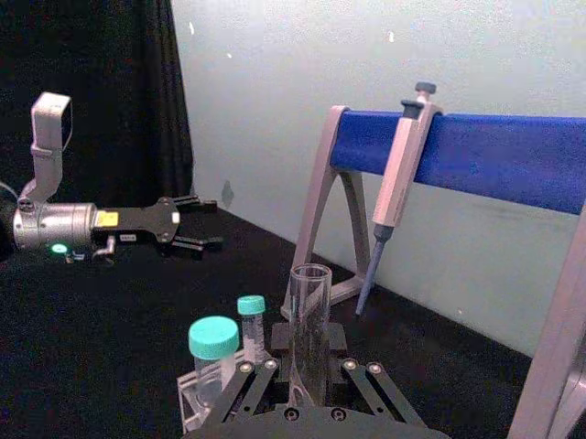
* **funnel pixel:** Not found.
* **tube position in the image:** x=310, y=315
